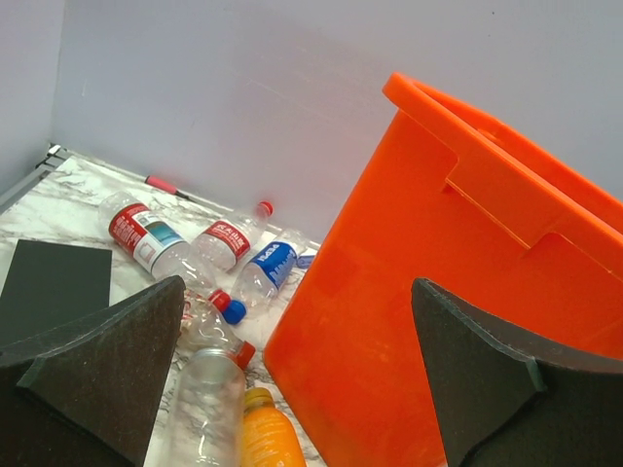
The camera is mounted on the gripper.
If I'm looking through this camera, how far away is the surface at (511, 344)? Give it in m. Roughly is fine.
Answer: Roughly 0.08 m
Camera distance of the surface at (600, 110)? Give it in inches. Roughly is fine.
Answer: Roughly 26 in
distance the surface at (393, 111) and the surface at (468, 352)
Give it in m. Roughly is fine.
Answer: Roughly 0.61 m
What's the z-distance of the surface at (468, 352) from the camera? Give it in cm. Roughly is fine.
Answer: Roughly 10 cm
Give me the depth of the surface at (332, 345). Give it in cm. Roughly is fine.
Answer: Roughly 41 cm
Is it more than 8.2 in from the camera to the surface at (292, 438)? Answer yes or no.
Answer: Yes
